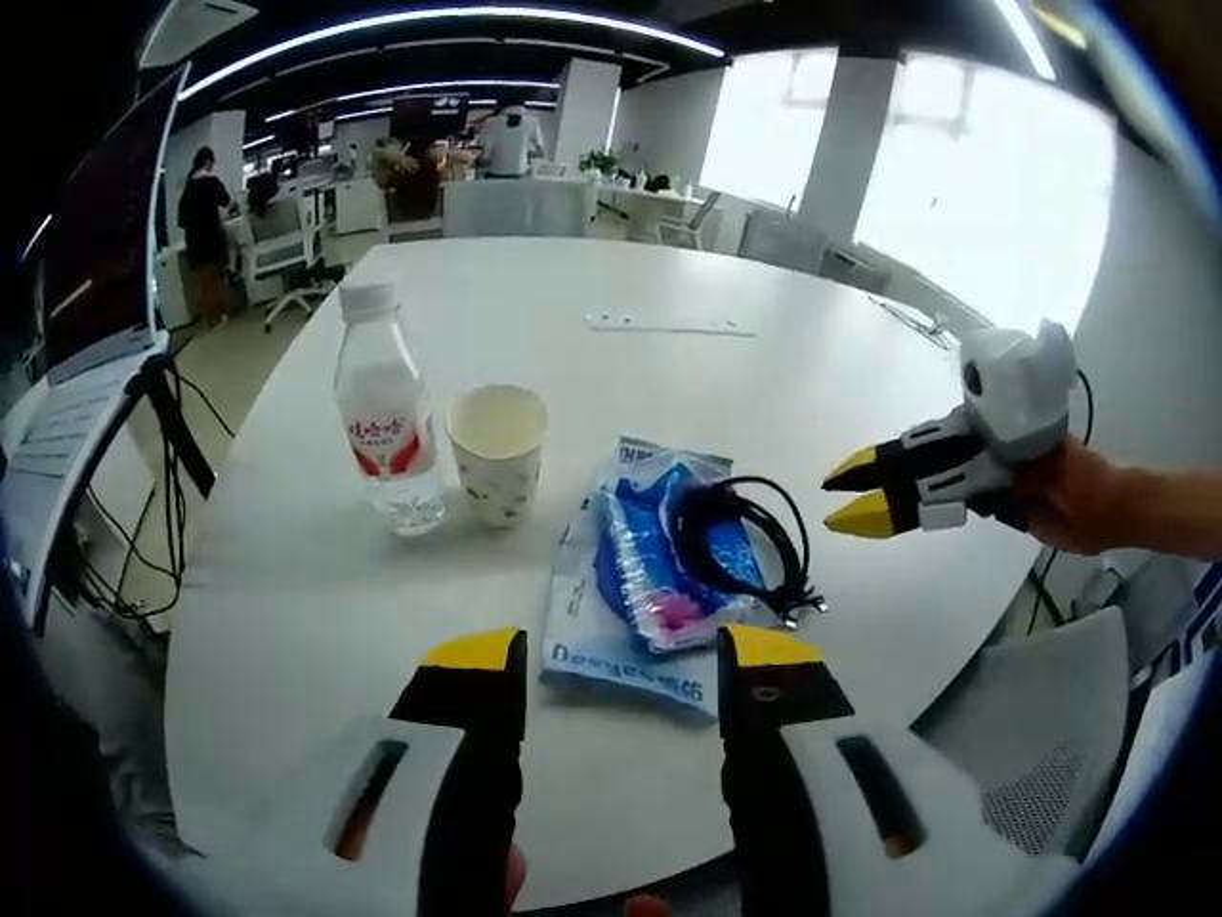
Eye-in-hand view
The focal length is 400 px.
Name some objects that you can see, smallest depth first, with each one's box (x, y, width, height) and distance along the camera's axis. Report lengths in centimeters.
- clear plastic bottle: [334, 285, 111, 252]; 17.8 cm
- blue plastic package: [594, 453, 168, 202]; 24.1 cm
- white paper cup: [447, 384, 99, 143]; 25.5 cm
- black coiled cable: [670, 476, 157, 151]; 28.0 cm
- white power strip: [586, 313, 172, 23]; 56.1 cm
- gray office chair: [443, 178, 155, 61]; 98.5 cm
- gray office chair: [382, 218, 61, 27]; 189.8 cm
- gray office chair: [819, 246, 73, 48]; 194.6 cm
- gray office chair: [737, 208, 92, 67]; 209.2 cm
- gray office chair: [655, 191, 67, 59]; 275.6 cm

